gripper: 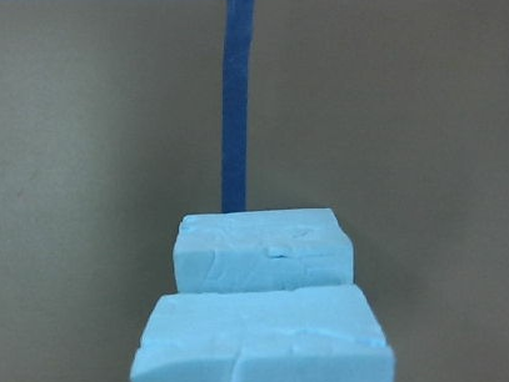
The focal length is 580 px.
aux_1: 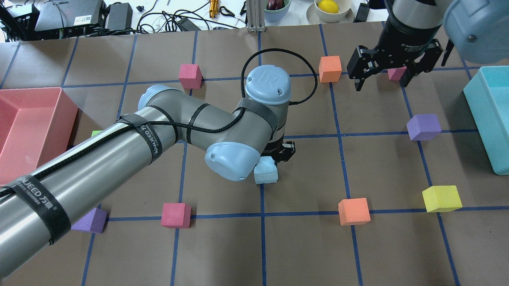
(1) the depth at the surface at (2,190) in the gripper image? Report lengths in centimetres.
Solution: About 23.9 centimetres.
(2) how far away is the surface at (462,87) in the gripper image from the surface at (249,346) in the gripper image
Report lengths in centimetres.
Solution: Somewhere around 15.0 centimetres.
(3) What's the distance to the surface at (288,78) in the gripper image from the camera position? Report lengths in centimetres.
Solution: Roughly 23.2 centimetres from the viewpoint.
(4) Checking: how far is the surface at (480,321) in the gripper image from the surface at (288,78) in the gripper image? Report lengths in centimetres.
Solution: ~13.2 centimetres
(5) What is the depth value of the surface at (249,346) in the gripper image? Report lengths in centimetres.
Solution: The depth is 13.4 centimetres.
